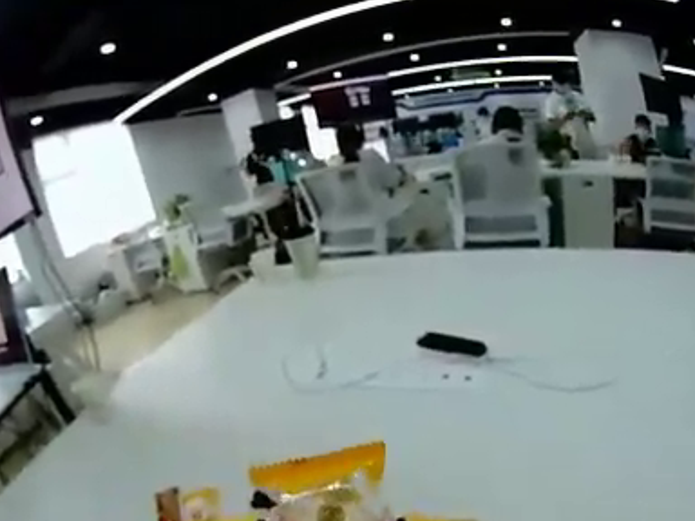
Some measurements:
distance the point at (475, 179) and the point at (533, 398)
Give it in cm. Round it.
168
The point at (561, 480) is how far from the camera? Give it in cm. Round it.
30
Measure how far the point at (192, 87) and the point at (574, 326) are from each other. Give it in cm. Round it.
605
How far are the point at (49, 102) and the point at (561, 480) from each other? Give it in cm. Round it.
482
Need the farther of the point at (49, 102) and the point at (2, 306) from the camera.
point at (49, 102)
